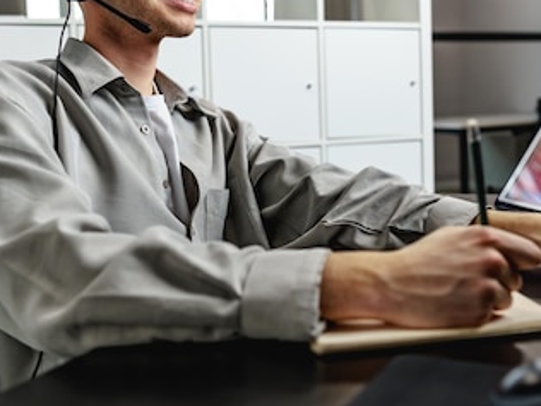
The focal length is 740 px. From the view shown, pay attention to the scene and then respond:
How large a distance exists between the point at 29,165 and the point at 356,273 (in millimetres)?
353

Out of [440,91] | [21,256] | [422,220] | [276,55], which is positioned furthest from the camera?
[440,91]

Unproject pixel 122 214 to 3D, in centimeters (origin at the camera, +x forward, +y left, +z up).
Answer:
(101, 20, -1)

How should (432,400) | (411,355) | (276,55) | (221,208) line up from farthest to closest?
1. (276,55)
2. (221,208)
3. (411,355)
4. (432,400)

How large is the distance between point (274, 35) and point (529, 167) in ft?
4.82

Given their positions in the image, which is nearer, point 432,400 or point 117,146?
point 432,400

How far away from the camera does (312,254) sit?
65cm

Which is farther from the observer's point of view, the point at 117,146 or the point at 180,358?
the point at 117,146

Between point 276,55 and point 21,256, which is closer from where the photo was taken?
point 21,256

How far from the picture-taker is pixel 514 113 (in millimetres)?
5197

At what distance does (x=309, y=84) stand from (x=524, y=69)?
3.16m

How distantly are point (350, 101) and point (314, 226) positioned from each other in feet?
5.22

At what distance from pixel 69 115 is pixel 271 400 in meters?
0.63

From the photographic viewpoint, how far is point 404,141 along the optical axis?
275cm

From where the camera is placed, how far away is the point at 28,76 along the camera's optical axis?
1002mm

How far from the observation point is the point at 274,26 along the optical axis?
8.16ft

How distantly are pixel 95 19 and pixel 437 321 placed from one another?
836mm

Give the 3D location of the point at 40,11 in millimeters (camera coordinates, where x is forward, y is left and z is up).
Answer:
(5241, 1612, 1349)

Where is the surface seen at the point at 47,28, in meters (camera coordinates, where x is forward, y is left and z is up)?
(2.28, 0.68, 0.53)

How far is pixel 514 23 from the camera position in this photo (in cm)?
528

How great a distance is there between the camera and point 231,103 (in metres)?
2.46

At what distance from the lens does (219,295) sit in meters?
0.63

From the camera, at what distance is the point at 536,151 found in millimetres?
1176
